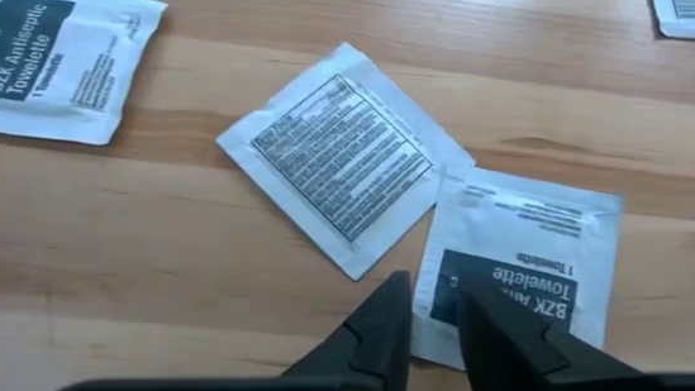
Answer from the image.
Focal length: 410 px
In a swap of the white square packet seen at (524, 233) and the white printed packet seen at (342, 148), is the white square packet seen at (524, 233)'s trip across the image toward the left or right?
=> left
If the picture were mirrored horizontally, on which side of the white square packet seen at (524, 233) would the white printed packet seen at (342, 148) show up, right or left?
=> right
